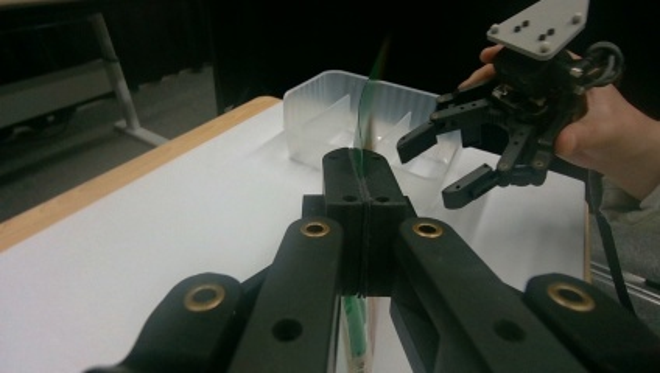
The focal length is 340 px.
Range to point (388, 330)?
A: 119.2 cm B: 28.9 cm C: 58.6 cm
B
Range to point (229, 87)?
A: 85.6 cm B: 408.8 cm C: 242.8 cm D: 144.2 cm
D
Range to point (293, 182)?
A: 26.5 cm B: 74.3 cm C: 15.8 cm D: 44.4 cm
D
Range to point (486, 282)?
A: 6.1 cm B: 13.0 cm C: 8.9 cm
A
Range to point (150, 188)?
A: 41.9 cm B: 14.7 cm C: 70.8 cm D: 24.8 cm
A
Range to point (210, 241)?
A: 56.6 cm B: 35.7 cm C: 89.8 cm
B
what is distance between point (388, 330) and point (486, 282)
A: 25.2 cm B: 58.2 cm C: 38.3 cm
A
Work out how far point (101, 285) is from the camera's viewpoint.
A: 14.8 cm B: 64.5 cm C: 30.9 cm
C
